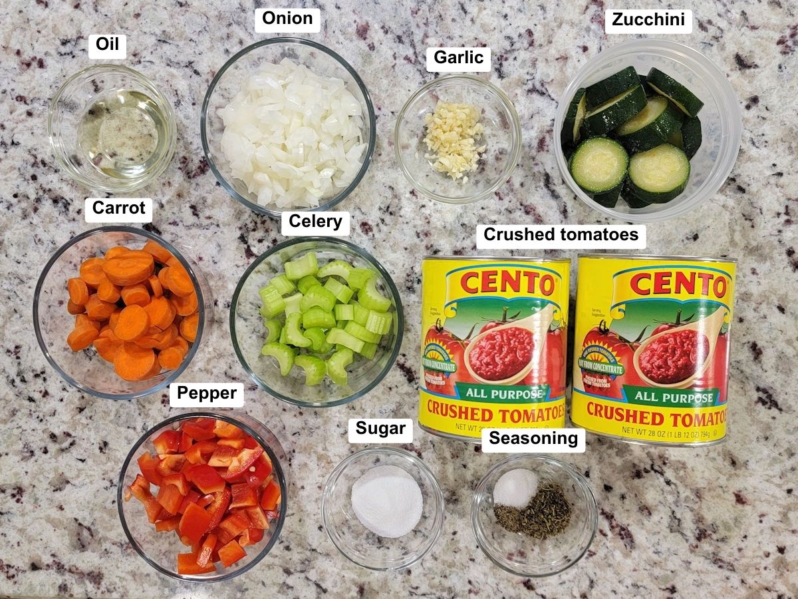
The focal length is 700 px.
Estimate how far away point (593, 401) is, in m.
0.457
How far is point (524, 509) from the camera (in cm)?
49.8
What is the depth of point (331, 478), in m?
0.520
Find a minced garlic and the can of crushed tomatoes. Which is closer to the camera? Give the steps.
Minced garlic: pixel (454, 138), depth ≈ 49.5 cm
Can of crushed tomatoes: pixel (652, 348), depth ≈ 43.7 cm
Depths: 43.7 < 49.5
Answer: can of crushed tomatoes
